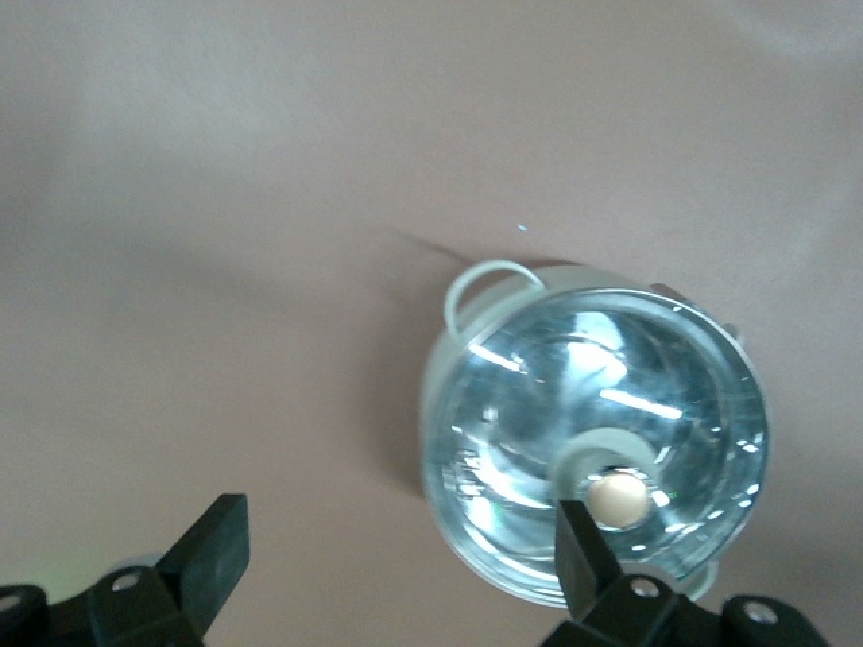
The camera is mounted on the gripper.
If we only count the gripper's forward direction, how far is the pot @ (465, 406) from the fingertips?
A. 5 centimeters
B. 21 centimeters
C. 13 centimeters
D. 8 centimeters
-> B. 21 centimeters
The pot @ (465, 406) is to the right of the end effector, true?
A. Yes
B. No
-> A. Yes
